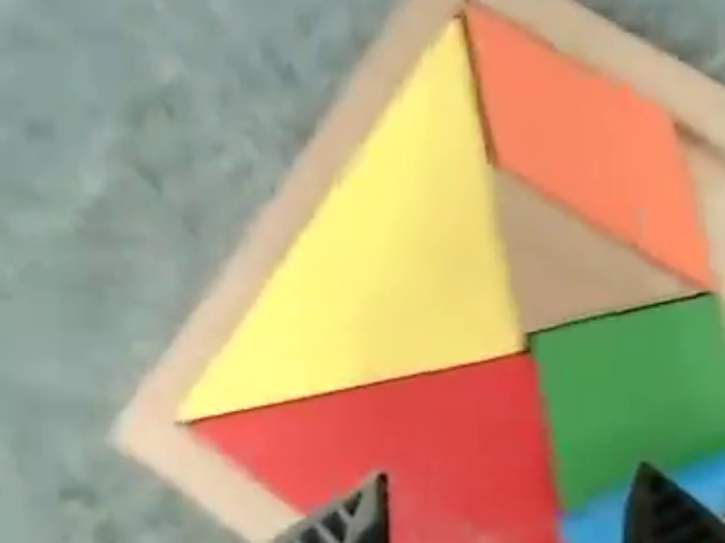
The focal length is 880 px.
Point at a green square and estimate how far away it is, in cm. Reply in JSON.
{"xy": [638, 392], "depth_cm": 15.7}
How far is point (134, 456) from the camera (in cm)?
17.2
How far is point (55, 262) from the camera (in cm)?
17.8
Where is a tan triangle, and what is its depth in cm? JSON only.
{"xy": [559, 266], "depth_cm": 15.9}
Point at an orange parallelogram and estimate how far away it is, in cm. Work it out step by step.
Pixel: (578, 132)
Edge pixels: (556, 201), (630, 87)
Apparent size = √((630 − 556)² + (201 − 87)²) = 136 px
True size ≈ 2.5 cm
Depth = focal length × true size / apparent size = 880 × 2.5 / 136 = 16.2 cm
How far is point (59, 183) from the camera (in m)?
0.180
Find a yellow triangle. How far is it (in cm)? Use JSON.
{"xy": [386, 258], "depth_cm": 16.1}
